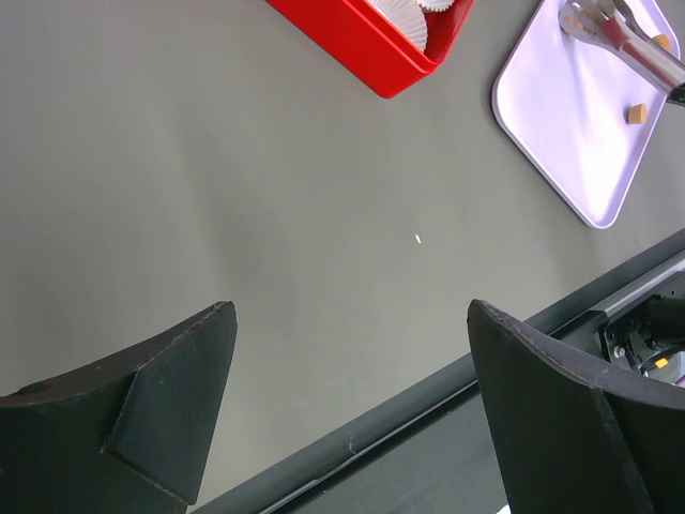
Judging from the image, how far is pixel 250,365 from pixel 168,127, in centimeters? approx. 17.1cm
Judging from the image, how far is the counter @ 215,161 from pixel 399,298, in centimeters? approx. 18.2cm
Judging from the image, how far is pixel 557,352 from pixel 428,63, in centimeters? approx. 25.7cm
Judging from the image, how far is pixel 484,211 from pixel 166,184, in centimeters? approx. 28.0cm
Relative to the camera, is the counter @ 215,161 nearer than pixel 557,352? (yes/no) no
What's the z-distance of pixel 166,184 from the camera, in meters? approx. 0.272m
